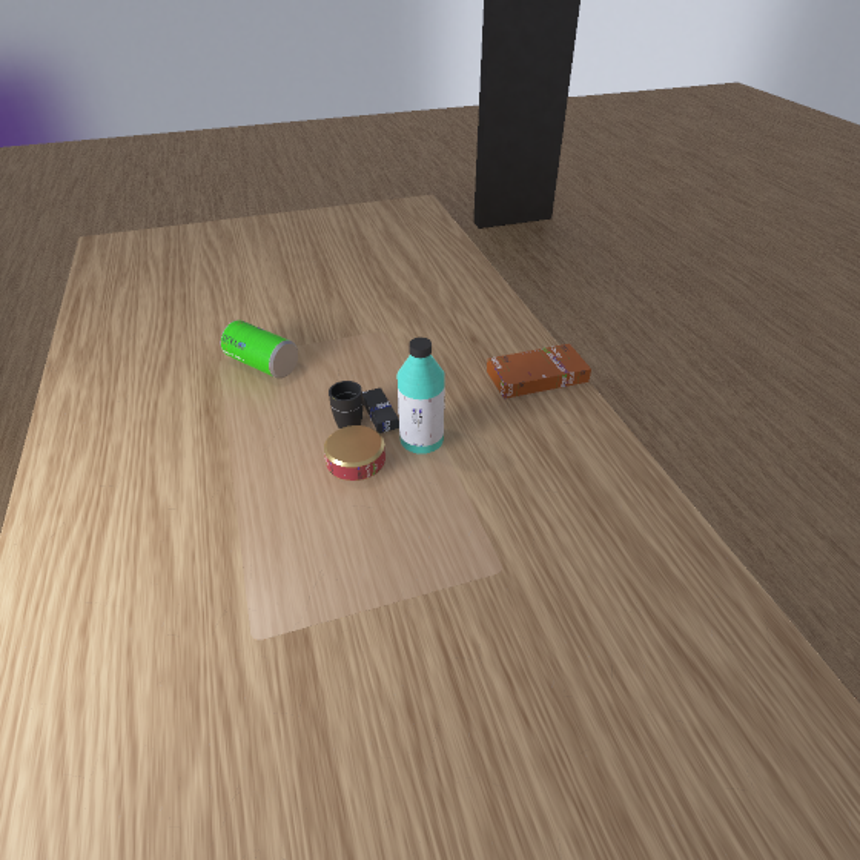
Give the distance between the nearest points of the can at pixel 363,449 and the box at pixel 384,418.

0.023 meters

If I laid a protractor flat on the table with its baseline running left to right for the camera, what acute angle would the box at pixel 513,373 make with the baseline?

17 degrees

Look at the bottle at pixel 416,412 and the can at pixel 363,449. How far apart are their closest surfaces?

0.031 meters

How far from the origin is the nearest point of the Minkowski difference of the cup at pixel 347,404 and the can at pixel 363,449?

0.020 meters

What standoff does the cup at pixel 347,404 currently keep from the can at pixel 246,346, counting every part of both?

0.136 meters

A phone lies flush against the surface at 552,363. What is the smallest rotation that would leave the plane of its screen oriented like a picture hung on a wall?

90 degrees

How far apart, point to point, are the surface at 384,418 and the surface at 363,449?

0.087 meters

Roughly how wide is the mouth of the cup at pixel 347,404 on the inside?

0.043 meters

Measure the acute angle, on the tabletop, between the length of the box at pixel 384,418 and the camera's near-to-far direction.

22 degrees

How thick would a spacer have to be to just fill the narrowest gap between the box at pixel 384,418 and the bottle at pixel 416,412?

0.009 meters

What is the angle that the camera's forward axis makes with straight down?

48 degrees

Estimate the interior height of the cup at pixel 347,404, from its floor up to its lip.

0.054 meters

